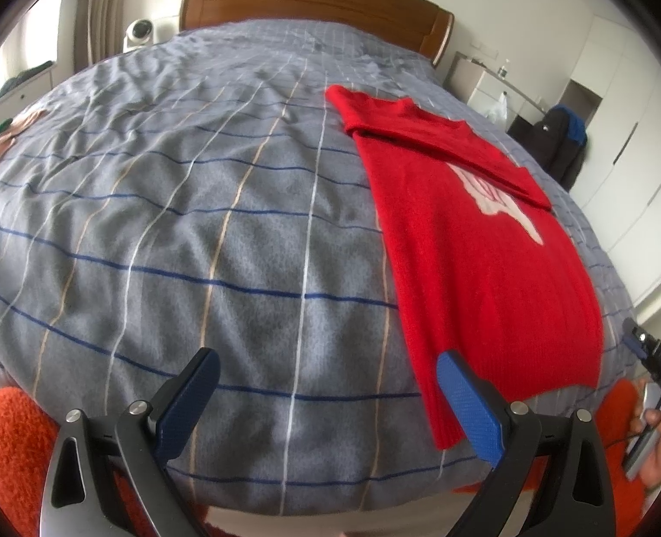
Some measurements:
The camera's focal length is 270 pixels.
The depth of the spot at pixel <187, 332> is 4.4 in.
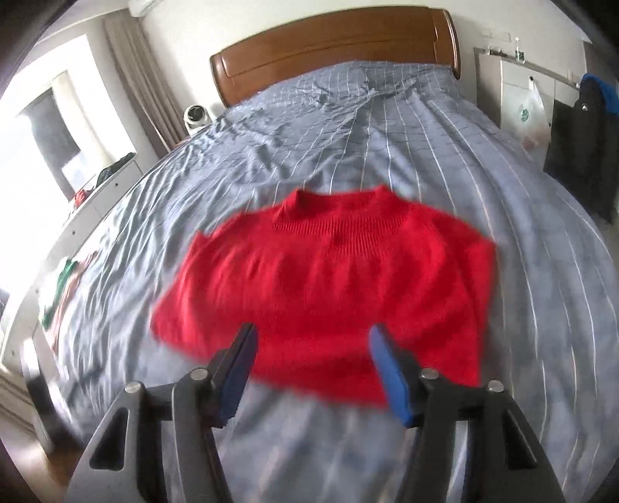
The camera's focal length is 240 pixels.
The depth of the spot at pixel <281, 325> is 8.5 in.
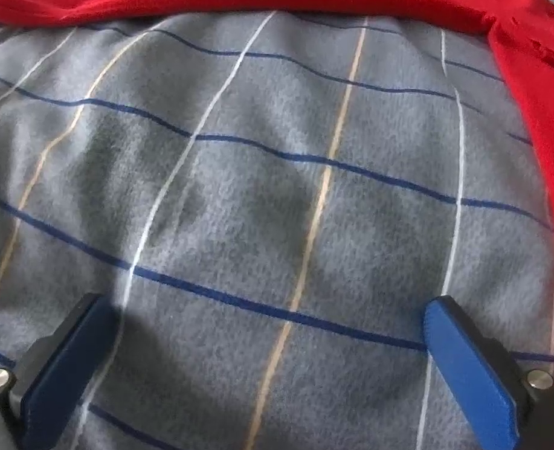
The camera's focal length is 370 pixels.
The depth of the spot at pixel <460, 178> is 4.8 in.
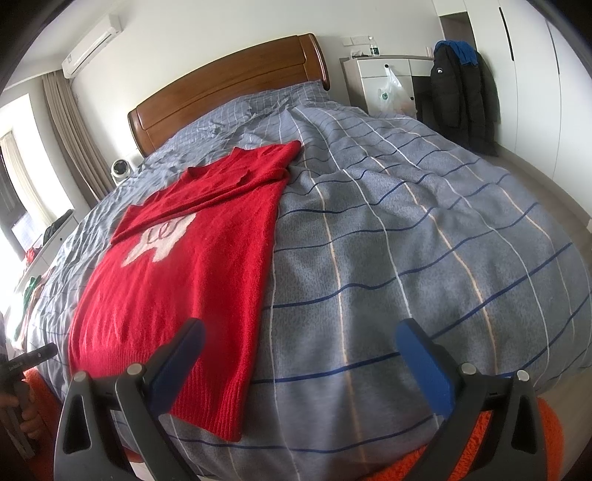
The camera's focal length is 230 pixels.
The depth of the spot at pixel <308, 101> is 40.8 in.
